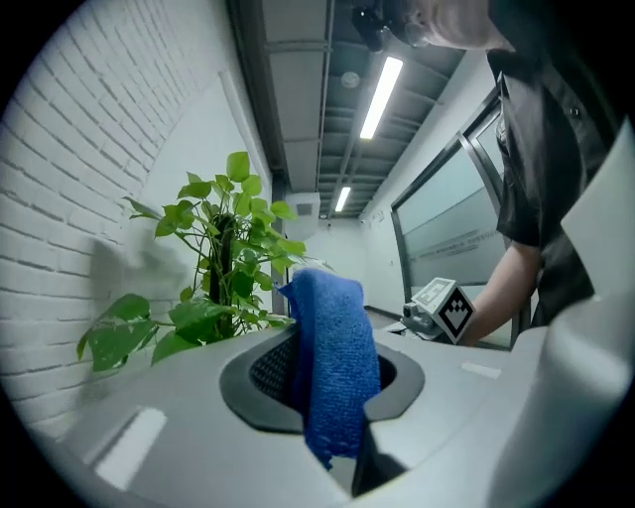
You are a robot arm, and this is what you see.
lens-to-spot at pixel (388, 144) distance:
2.3m
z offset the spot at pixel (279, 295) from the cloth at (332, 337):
2.3m
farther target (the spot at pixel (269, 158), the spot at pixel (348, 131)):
The spot at pixel (269, 158)
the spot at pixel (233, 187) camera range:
0.6m
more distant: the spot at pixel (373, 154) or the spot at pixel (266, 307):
The spot at pixel (373, 154)
